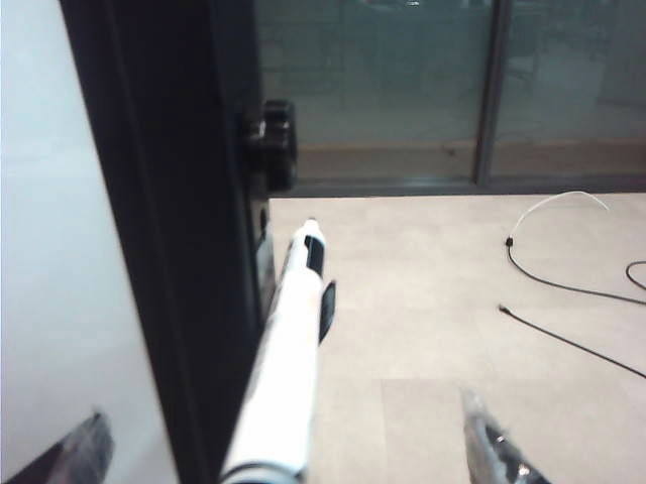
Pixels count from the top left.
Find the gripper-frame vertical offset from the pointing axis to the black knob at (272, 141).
Up by 4.5 cm.

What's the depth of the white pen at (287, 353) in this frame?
11.3 cm.

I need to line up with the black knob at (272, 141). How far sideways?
Left by 0.5 cm.

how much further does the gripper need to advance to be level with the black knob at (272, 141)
4.2 cm.

